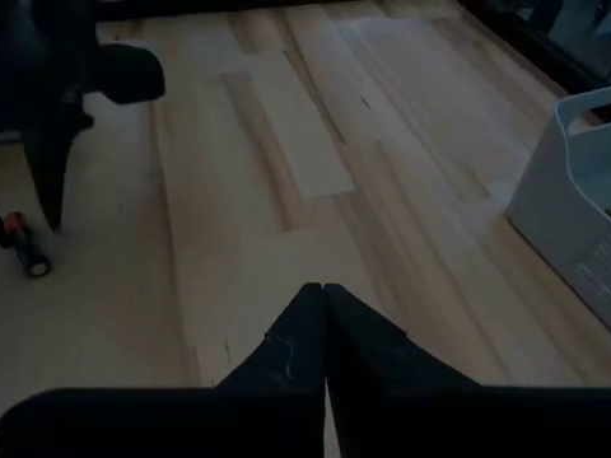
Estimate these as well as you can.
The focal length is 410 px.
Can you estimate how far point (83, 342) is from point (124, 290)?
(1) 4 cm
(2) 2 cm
1
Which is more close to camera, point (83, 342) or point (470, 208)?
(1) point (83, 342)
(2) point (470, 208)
1
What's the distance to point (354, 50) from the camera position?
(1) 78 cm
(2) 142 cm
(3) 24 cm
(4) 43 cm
4
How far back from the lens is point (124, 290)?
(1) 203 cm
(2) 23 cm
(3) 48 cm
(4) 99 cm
2
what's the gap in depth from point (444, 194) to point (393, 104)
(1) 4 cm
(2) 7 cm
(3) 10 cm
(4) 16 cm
2
